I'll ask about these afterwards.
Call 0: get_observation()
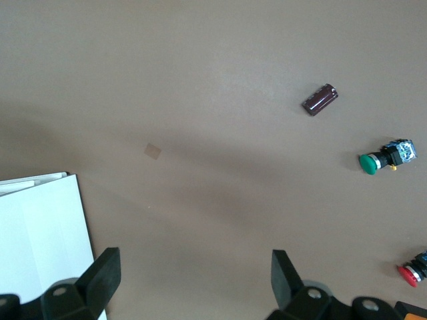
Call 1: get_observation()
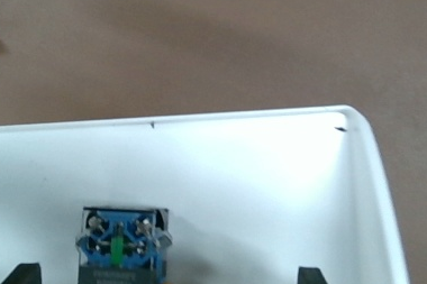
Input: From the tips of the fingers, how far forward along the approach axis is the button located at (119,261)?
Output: 2.4 centimetres
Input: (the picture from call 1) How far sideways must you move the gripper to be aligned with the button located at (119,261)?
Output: 2.5 centimetres left
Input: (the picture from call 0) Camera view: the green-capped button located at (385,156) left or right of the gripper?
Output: right
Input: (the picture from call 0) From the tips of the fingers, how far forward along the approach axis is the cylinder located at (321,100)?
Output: 27.9 centimetres
